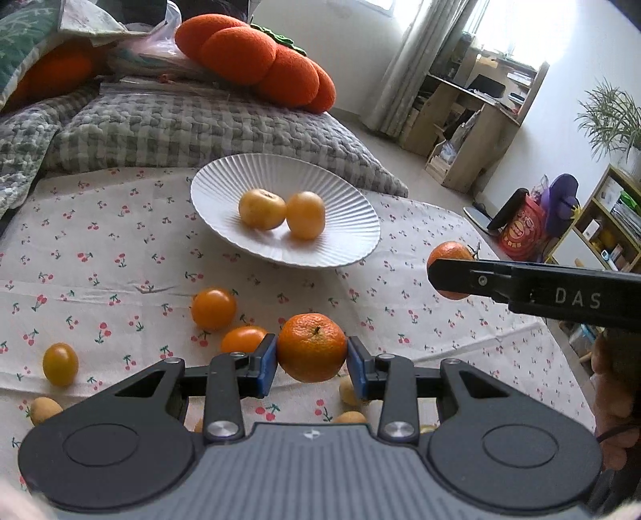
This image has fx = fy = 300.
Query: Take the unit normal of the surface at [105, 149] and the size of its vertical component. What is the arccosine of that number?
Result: Approximately 74°
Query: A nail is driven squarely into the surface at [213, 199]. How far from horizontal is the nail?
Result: Approximately 64°
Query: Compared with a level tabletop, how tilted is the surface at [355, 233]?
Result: Approximately 30°
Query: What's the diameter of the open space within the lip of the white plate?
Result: Approximately 8 inches
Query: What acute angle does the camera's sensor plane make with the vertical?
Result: Approximately 39°
